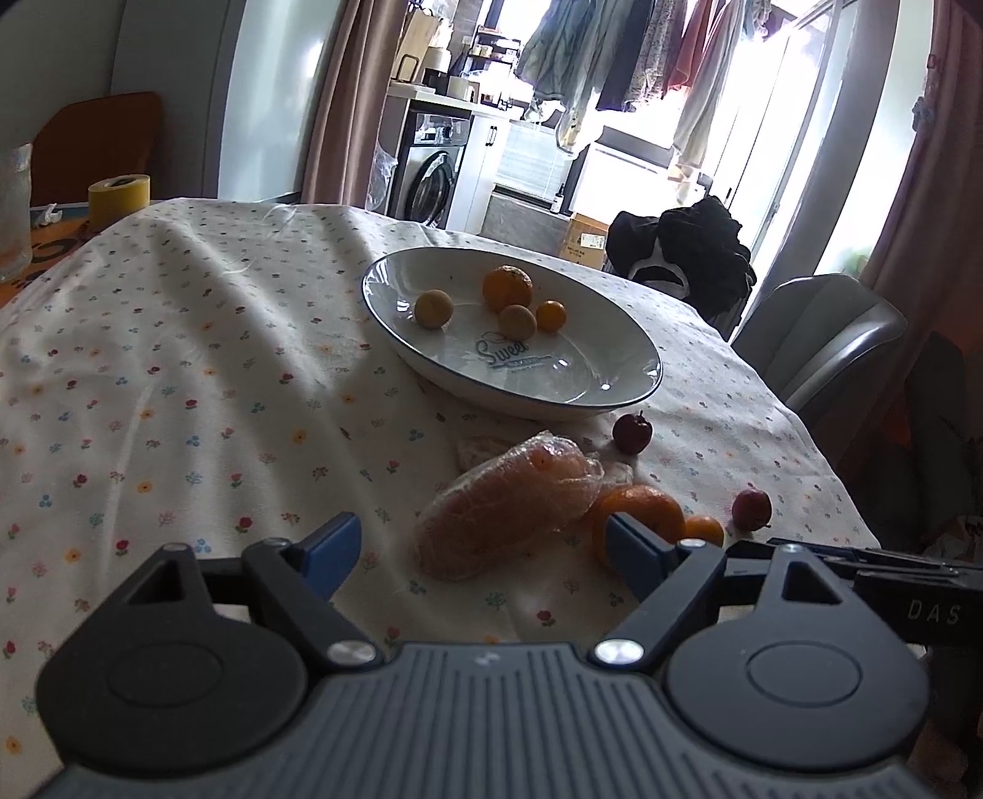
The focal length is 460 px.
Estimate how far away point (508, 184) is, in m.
2.64
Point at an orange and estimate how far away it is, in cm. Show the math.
Position in the image: (507, 284)
Opposite edges: (482, 293), (531, 283)
Span in the image = √((531 - 482)² + (293 - 283)²) = 50 px
True span ≈ 3.9 cm
Depth = focal length × true span / span in the image = 460 × 3.9 / 50 = 35.9 cm
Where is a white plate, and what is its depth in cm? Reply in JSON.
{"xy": [602, 364], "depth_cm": 31.8}
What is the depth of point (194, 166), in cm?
74.3
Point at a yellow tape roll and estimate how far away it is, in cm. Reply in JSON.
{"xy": [124, 190], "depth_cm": 33.2}
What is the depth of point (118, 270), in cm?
27.2
